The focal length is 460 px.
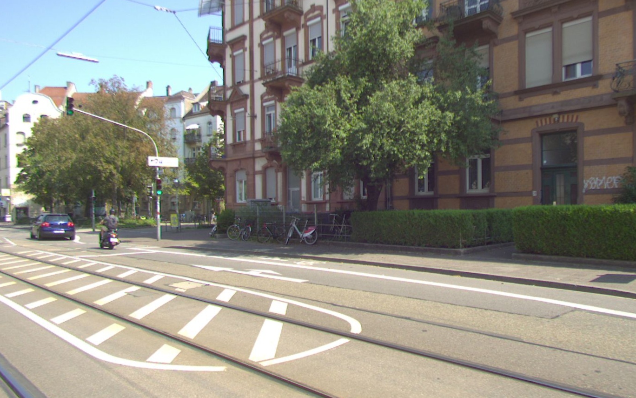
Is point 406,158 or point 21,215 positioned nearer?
point 406,158

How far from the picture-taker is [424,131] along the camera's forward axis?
43.1ft

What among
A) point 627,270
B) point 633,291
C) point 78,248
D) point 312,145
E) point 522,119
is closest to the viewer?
point 633,291

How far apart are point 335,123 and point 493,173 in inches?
263

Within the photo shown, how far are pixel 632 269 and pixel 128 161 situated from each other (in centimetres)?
4028

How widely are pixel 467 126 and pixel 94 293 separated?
10.2 meters

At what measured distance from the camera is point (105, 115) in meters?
41.3

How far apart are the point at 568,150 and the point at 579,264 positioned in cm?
689

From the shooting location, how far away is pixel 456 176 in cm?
1842

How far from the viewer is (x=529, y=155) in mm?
16208

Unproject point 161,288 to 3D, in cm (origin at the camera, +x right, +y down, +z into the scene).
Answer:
(-325, 182, 997)

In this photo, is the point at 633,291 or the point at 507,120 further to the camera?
the point at 507,120

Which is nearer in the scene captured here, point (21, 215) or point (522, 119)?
point (522, 119)

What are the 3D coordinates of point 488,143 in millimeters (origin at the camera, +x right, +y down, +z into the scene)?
(5565, -1752, 14735)

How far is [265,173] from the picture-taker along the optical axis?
92.6 ft

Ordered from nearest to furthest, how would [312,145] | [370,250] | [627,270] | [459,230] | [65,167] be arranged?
[627,270] → [459,230] → [312,145] → [370,250] → [65,167]

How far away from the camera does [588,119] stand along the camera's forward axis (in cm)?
1477

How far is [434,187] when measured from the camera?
22998 mm

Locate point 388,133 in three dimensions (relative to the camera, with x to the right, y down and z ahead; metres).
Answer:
(2.10, -1.86, 13.53)

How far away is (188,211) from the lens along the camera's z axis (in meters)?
73.2

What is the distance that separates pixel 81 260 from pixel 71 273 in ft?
11.9

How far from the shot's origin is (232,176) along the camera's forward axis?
3043 cm

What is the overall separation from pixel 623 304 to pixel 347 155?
880 centimetres
